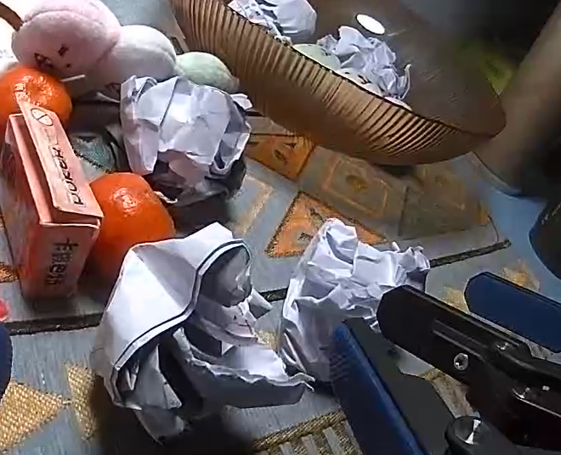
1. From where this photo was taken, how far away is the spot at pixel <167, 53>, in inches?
I'd estimate 8.9 inches.
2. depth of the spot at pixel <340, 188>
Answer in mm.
Looks like 314 millimetres.
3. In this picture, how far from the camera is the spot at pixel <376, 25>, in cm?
Around 40.0 centimetres.
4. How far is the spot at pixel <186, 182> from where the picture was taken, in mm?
211 millimetres or so.
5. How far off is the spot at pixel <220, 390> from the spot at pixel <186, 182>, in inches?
Approximately 3.9 inches.
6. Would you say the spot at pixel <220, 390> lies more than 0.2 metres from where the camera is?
No.
